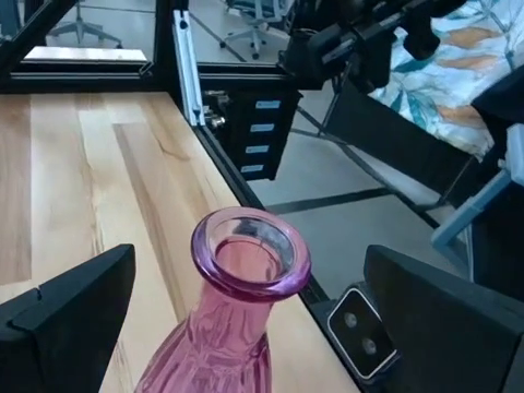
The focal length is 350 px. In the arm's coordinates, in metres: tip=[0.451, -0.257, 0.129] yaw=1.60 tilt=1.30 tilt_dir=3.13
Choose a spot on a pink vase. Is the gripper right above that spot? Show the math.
Pink vase: pixel (250, 257)
Where the gripper would land: (255, 261)
Gap right in the picture ≈ -0.003 m
Gap up in the picture ≈ -0.005 m
Picture right, in the arm's axes = (cos(yaw), sin(yaw)) = (cos(1.60), sin(1.60)) = (-0.029, 1.000)
Picture up, in the arm's axes = (-sin(yaw), cos(yaw)) = (-1.000, -0.029)
Move = gap right · picture right + gap up · picture up = -0.003 · (-0.029, 1.000) + (-0.005) · (-1.000, -0.029) = (0.005, -0.003) m
Target = tip + move = (0.451, -0.257) + (0.005, -0.003) = (0.456, -0.260) m
Length of the move = √(0.005² + (-0.003)²) = 0.006 m
Lined up (within 0.02 m)? 0.006 < 0.02, so yes
